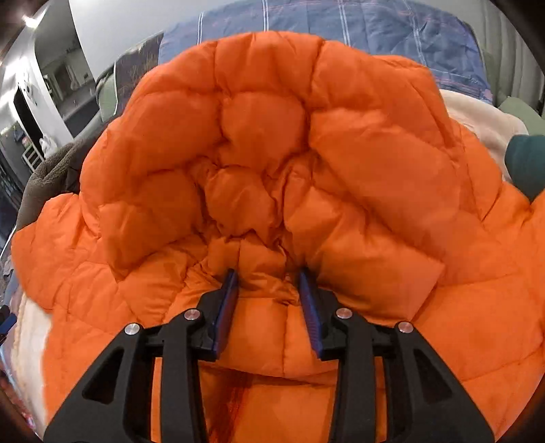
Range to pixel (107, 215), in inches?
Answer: ~3.7 in
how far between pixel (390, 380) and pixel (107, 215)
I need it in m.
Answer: ~0.156 m
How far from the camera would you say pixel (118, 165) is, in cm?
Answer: ~8.8 cm
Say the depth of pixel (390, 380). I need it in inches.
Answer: ~1.9 in
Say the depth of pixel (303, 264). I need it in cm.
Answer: ~10.6 cm
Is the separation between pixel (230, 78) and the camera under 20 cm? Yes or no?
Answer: yes
